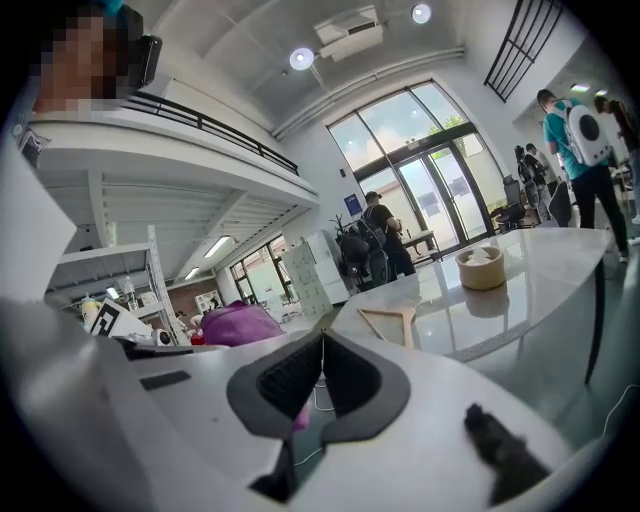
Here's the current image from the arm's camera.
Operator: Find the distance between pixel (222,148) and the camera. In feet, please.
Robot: 4.6 feet
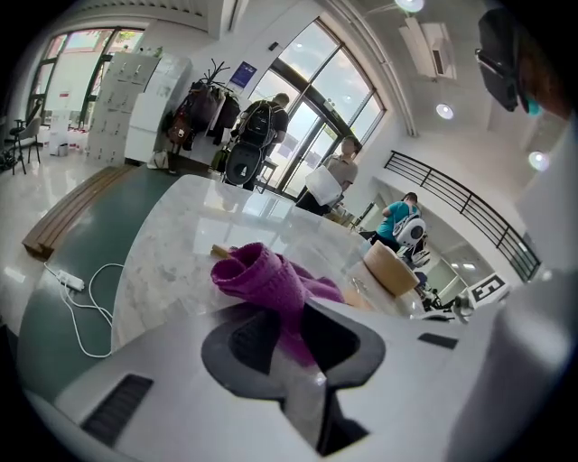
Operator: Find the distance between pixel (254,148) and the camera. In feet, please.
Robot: 4.2 feet
